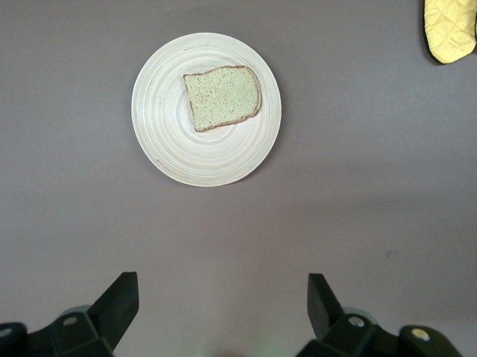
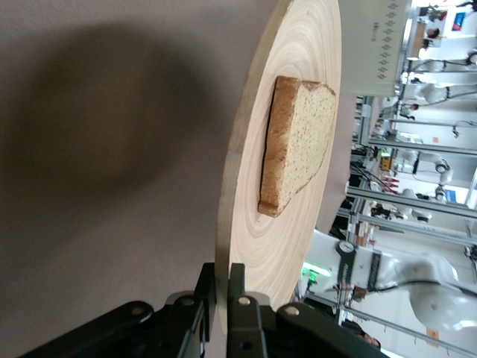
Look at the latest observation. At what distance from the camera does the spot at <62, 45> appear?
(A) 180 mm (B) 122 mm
(A) 180 mm
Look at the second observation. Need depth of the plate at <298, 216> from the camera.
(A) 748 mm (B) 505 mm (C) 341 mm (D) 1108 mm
(C) 341 mm
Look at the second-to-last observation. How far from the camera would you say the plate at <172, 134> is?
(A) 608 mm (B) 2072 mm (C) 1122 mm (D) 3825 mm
(A) 608 mm
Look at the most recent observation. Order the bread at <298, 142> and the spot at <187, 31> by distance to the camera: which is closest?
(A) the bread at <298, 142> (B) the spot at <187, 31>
(A) the bread at <298, 142>
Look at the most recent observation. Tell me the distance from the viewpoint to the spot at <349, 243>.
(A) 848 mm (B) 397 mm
(A) 848 mm
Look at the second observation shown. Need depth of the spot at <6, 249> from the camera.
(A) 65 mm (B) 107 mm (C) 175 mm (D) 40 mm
(C) 175 mm
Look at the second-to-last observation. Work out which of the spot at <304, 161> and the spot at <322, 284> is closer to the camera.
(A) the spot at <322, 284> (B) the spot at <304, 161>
(A) the spot at <322, 284>
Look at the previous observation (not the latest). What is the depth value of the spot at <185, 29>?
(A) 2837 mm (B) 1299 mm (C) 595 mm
(C) 595 mm
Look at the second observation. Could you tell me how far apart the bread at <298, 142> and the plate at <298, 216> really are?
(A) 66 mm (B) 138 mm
(B) 138 mm
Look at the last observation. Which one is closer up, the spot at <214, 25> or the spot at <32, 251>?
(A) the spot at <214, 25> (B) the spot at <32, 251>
(B) the spot at <32, 251>
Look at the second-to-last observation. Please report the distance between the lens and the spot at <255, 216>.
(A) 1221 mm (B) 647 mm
(B) 647 mm
